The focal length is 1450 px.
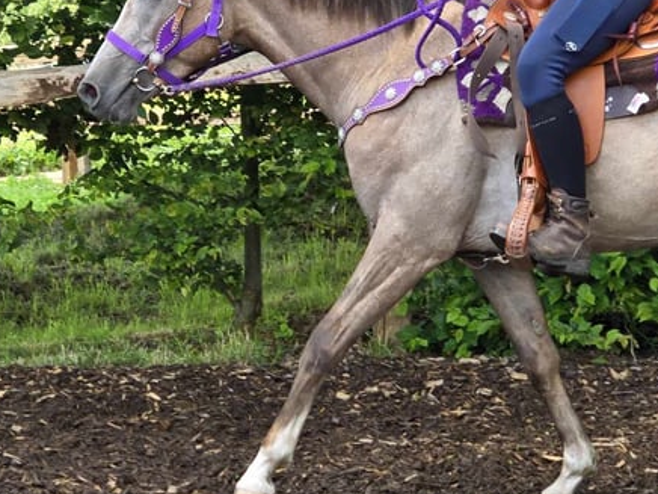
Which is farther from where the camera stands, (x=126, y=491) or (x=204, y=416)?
(x=204, y=416)

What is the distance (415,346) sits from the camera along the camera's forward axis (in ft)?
24.9

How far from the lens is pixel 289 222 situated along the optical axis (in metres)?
7.81

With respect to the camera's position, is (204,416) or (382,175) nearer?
(382,175)

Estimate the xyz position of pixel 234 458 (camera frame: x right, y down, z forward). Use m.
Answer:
(-0.38, 0.85, 5.88)

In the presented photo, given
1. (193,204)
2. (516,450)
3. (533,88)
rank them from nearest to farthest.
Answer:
(533,88) < (516,450) < (193,204)

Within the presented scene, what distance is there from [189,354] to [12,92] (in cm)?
169

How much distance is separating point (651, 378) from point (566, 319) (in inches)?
26.4

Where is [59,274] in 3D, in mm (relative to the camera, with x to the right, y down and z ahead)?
(-1730, 175, 9292)

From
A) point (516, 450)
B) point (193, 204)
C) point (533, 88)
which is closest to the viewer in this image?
point (533, 88)

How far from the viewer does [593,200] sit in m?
4.99

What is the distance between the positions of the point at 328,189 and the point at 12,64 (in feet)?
6.21

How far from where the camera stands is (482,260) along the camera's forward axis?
17.4 ft

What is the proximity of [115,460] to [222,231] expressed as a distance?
2.14 meters

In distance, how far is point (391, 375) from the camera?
23.2ft

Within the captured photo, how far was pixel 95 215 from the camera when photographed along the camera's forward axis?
10334mm

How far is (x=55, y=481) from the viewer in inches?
218

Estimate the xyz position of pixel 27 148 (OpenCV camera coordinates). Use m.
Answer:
(-2.98, -0.97, 14.31)

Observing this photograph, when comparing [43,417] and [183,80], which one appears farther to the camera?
[43,417]

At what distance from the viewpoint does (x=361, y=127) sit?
16.8ft

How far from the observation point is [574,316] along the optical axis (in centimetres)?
730

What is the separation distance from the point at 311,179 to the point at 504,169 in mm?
2645

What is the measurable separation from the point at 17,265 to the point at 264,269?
1579 mm
